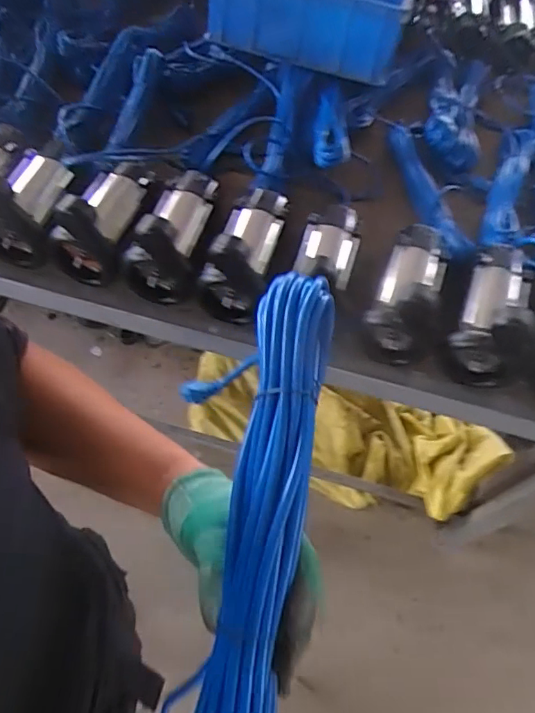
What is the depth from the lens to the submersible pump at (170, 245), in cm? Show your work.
Edge pixels: (189, 169), (148, 300)
True size parallel to the image plane ≈ 22.7 cm
Size in pixels = √((189 − 148)² + (300 − 169)²) = 137 px
Focal length ≈ 510 px
Distance from the camera = focal length × true size ÷ size in pixels = 510 × 22.7 ÷ 137 = 84.5 cm
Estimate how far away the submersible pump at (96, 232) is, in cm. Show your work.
Edge pixels: (134, 162), (81, 283)
True size parallel to the image plane ≈ 22.0 cm
Size in pixels = √((134 − 81)² + (283 − 162)²) = 132 px
Distance from the camera = focal length × true size ÷ size in pixels = 510 × 22.0 ÷ 132 = 85.0 cm
